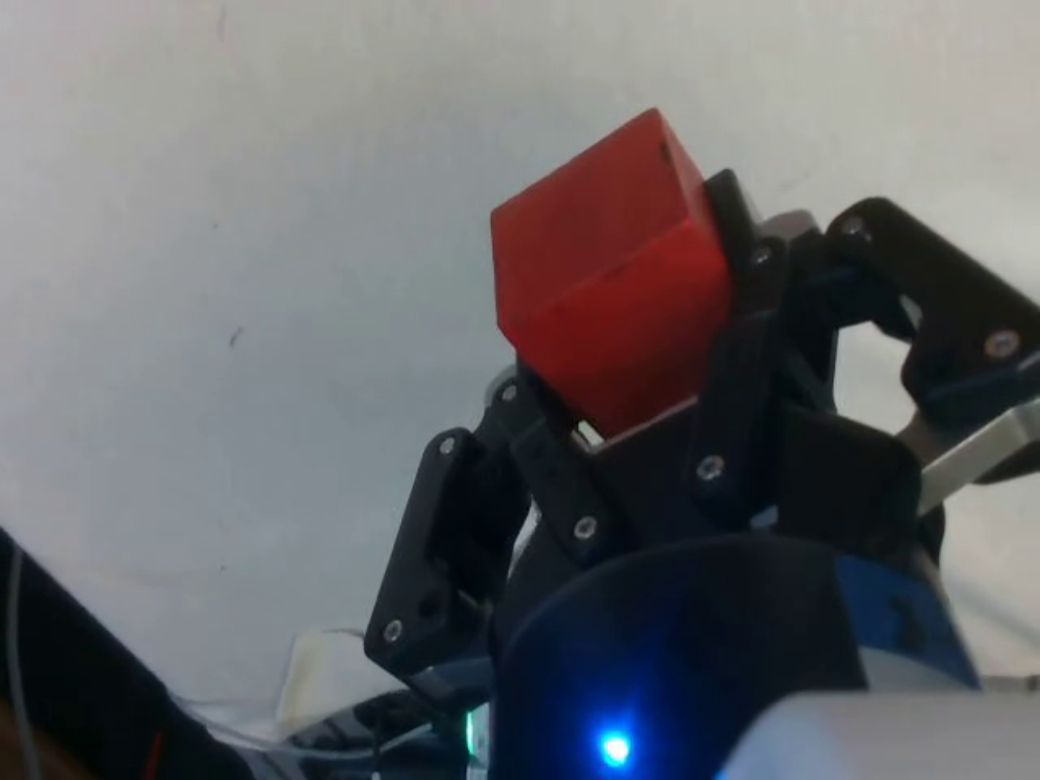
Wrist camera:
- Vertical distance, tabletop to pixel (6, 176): 0.0 centimeters
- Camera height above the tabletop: 40.5 centimeters
